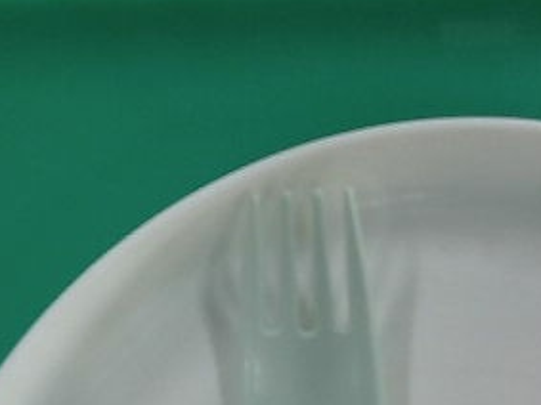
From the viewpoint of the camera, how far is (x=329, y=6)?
169 millimetres

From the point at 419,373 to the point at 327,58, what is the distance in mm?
60

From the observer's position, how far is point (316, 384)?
0.152 metres

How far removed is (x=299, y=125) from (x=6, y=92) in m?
0.054

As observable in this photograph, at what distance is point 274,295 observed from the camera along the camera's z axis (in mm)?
152

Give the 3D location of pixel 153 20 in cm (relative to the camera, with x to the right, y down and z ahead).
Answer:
(-2.2, -3.4, 16.7)

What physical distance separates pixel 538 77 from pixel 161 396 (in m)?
0.091

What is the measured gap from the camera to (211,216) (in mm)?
143

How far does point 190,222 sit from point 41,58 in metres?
0.048

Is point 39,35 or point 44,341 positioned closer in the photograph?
point 44,341

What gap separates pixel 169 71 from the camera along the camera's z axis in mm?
166

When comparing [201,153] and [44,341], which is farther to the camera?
[201,153]

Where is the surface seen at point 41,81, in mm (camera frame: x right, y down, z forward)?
(-42, -22, 165)

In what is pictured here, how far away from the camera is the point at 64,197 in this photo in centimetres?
16.2

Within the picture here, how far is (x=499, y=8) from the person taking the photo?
0.560 ft

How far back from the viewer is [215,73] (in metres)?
0.166

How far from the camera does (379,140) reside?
5.68 inches

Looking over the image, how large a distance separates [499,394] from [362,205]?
4.2 cm

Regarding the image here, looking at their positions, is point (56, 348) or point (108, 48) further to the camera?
point (108, 48)

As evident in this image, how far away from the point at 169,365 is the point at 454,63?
0.252 ft

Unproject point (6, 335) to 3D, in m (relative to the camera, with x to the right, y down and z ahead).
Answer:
(-0.047, 0.024, 0.158)
